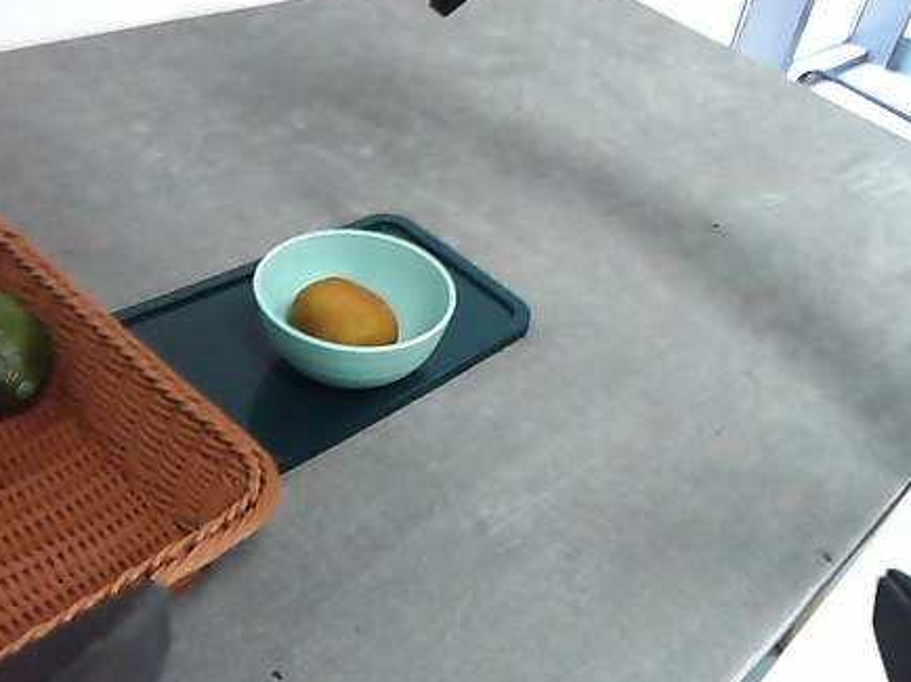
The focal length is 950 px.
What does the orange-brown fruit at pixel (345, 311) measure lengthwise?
0.065 meters
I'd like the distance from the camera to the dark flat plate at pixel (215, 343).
0.602 meters
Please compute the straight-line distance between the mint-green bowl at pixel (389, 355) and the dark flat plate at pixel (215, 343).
0.124 meters
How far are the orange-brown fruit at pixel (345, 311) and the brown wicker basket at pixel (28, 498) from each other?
0.196 meters
